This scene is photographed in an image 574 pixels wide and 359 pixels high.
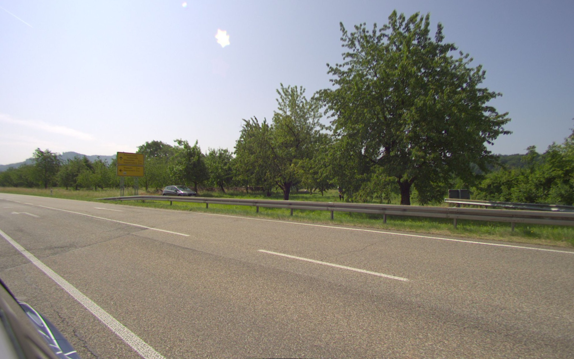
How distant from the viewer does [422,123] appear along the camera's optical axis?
12356mm

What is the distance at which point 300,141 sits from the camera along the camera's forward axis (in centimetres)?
2167

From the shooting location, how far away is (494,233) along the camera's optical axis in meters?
7.69

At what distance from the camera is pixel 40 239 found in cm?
836

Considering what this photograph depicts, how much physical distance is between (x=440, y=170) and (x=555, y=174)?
3337 cm

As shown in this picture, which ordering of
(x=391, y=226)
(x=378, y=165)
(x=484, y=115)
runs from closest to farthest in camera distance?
(x=391, y=226) → (x=484, y=115) → (x=378, y=165)

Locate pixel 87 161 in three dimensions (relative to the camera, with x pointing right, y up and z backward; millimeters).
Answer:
(-47000, 3925, -71827)

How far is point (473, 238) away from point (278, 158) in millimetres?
13698

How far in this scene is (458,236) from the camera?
25.4 ft

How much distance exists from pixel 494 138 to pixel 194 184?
31319 millimetres

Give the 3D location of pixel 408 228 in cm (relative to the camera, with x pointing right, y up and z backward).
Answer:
(374, -144, -884)

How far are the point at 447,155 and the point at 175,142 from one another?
27.0 metres

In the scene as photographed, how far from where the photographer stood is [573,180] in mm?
34384

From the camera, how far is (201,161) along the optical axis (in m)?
34.8

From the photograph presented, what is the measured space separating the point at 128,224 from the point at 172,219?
1.96m

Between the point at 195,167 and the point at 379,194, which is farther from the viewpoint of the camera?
the point at 195,167

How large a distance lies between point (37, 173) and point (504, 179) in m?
97.6

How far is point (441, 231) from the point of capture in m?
8.23

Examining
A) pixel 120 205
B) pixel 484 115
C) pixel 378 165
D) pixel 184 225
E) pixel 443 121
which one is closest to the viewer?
pixel 184 225

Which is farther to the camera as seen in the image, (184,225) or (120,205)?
(120,205)

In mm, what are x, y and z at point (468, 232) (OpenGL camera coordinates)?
(4943, -1400, -7943)

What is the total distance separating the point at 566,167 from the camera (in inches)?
1395

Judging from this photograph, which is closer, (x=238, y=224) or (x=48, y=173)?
(x=238, y=224)
